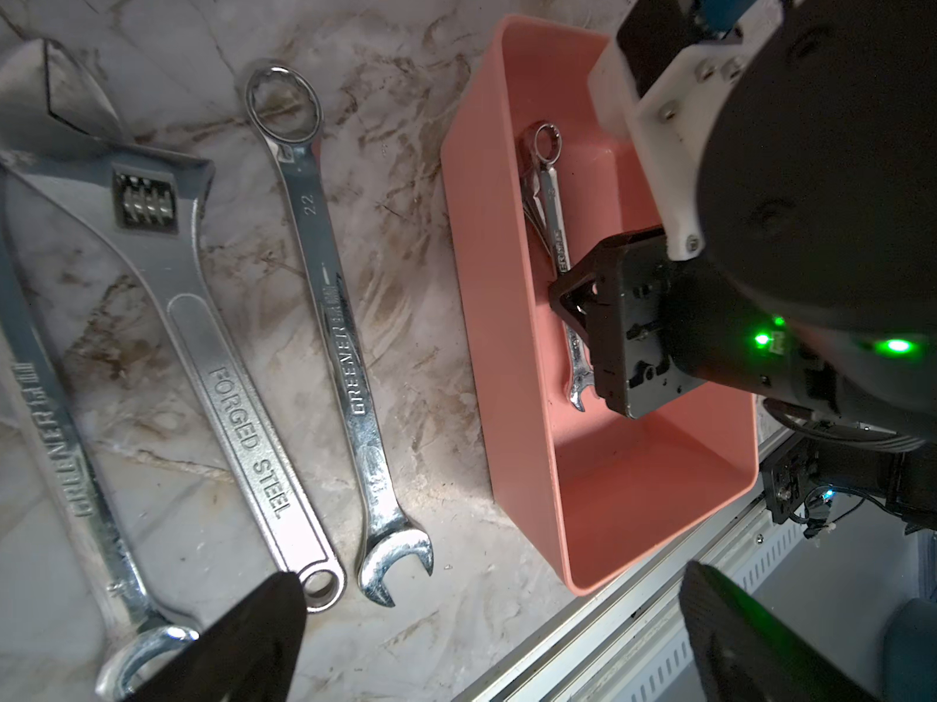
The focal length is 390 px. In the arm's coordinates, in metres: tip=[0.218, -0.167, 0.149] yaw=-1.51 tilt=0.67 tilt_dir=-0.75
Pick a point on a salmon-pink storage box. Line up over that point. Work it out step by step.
Salmon-pink storage box: pixel (603, 484)
Where the gripper would land: (370, 457)
Offset right in the picture ≈ 0.152 m
Offset up in the picture ≈ -0.033 m
Picture right, in the arm's axes = (cos(yaw), sin(yaw)) = (cos(-1.51), sin(-1.51)) = (0.061, -0.998)
Picture up, in the arm's axes = (-sin(yaw), cos(yaw)) = (0.998, 0.061)
Move = offset right * picture right + offset up * picture up = 0.152 * (0.061, -0.998) + (-0.033) * (0.998, 0.061) = (-0.024, -0.154) m
New position = tip + move = (0.218, -0.167) + (-0.024, -0.154) = (0.194, -0.321) m
Distance to move = sqrt((-0.024)^2 + (-0.154)^2) = 0.156 m
Lined up before moving (within 0.02 m)? 0.156 >= 0.02, so no
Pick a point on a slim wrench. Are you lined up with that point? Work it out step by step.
Slim wrench: pixel (143, 635)
Where the gripper would land: (370, 457)
Offset right in the picture ≈ -0.097 m
Offset up in the picture ≈ -0.062 m
Picture right, in the arm's axes = (cos(yaw), sin(yaw)) = (cos(-1.51), sin(-1.51)) = (0.061, -0.998)
Picture up, in the arm's axes = (-sin(yaw), cos(yaw)) = (0.998, 0.061)
Move = offset right * picture right + offset up * picture up = -0.097 * (0.061, -0.998) + (-0.062) * (0.998, 0.061) = (-0.068, 0.093) m
New position = tip + move = (0.218, -0.167) + (-0.068, 0.093) = (0.150, -0.074) m
Distance to move = sqrt((-0.068)^2 + 0.093^2) = 0.115 m
Lined up (within 0.02 m)? 0.115 >= 0.02, so no
